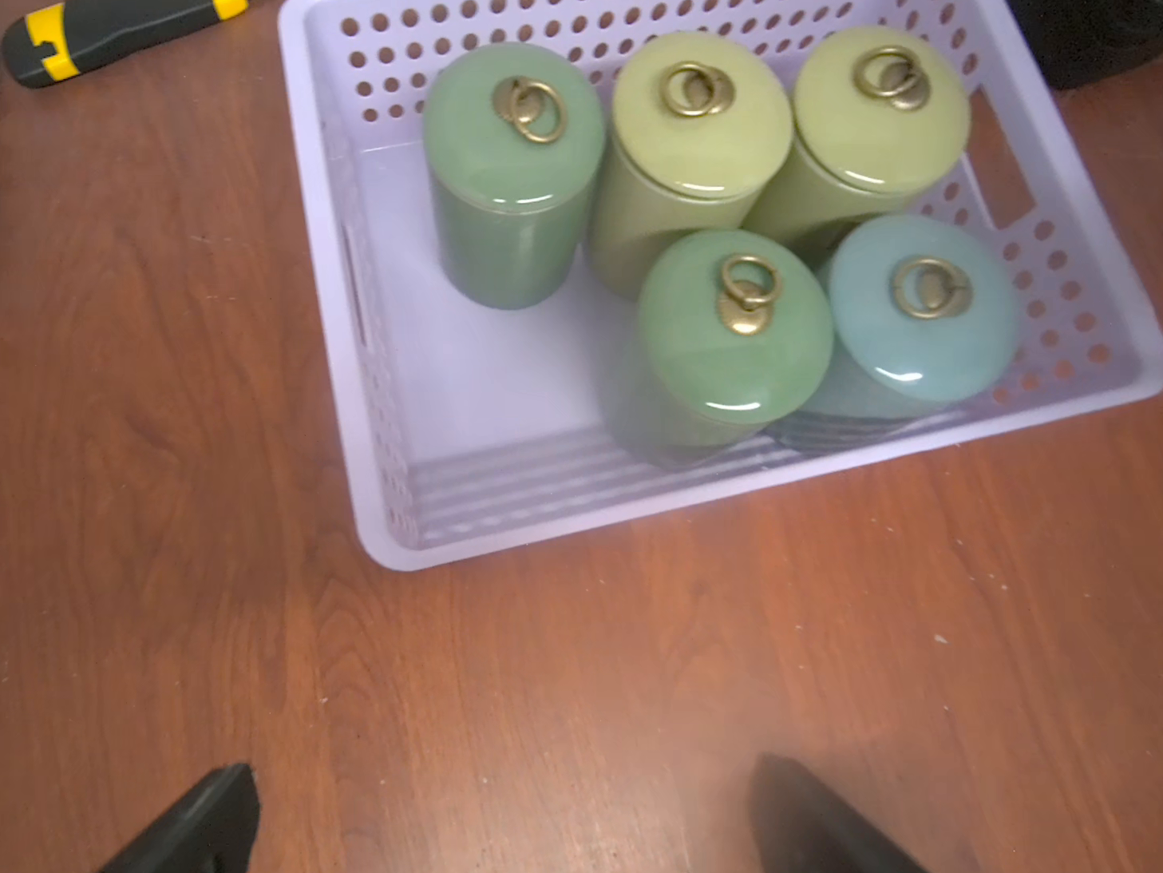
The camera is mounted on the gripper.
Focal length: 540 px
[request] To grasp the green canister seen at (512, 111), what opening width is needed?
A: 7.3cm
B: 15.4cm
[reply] A
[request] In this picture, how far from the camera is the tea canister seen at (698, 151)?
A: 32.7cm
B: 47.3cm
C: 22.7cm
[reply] C
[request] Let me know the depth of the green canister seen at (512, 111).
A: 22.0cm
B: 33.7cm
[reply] A
